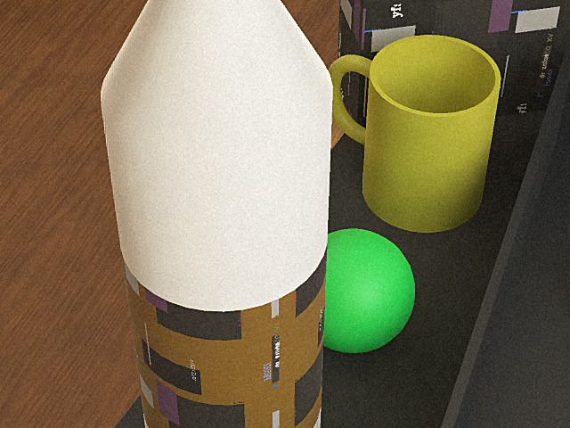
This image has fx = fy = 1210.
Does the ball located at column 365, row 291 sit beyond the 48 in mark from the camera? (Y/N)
N
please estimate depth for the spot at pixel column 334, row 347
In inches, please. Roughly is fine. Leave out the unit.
25
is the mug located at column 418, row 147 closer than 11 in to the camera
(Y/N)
N
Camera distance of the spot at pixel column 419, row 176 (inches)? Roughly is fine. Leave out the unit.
28
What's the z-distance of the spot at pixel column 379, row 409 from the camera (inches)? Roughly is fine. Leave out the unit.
25
